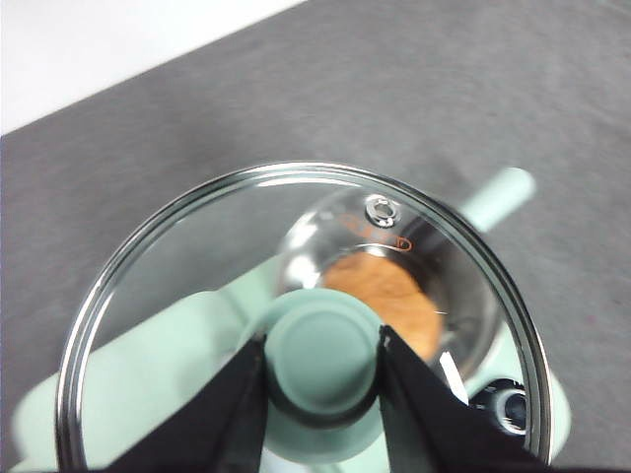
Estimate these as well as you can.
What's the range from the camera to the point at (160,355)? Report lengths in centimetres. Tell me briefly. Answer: In this image, the depth of the point at (160,355) is roughly 32.8 centimetres.
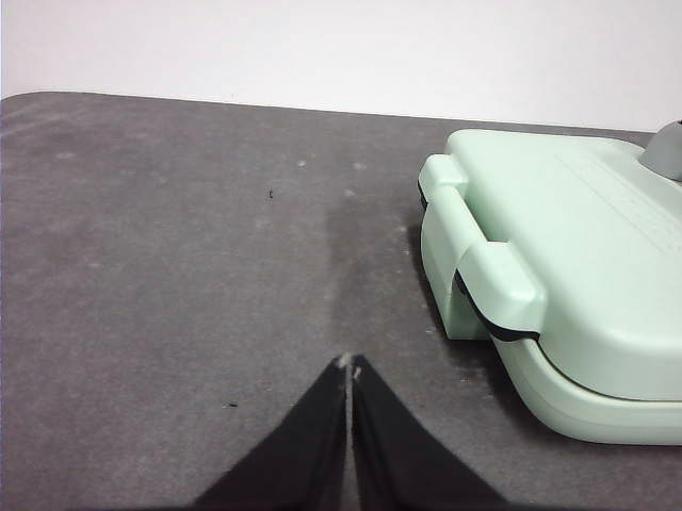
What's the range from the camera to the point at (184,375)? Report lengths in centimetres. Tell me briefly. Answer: In this image, the depth of the point at (184,375) is roughly 26.7 centimetres.
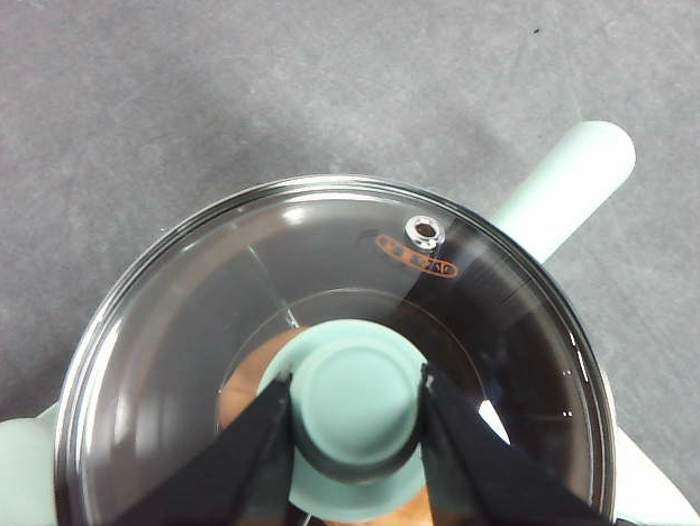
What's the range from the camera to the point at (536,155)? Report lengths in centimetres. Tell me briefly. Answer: In this image, the depth of the point at (536,155) is roughly 34.5 centimetres.
